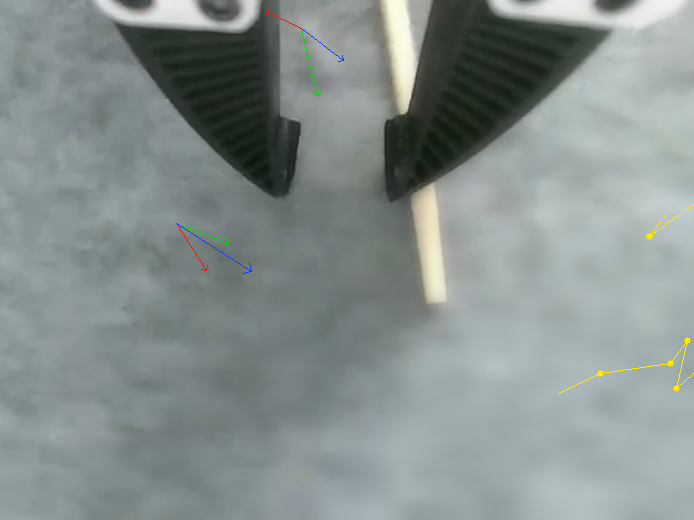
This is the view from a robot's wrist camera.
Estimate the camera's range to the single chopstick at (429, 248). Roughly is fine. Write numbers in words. twelve centimetres
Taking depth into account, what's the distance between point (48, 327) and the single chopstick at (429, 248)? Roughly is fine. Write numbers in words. nine centimetres
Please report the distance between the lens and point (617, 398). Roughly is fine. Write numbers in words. twelve centimetres
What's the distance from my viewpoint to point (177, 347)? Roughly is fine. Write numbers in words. twelve centimetres
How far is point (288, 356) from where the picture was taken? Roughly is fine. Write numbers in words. twelve centimetres
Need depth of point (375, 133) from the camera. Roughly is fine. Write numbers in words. thirteen centimetres
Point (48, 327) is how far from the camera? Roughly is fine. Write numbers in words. twelve centimetres
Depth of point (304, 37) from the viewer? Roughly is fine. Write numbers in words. thirteen centimetres
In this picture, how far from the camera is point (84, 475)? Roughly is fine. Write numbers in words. twelve centimetres
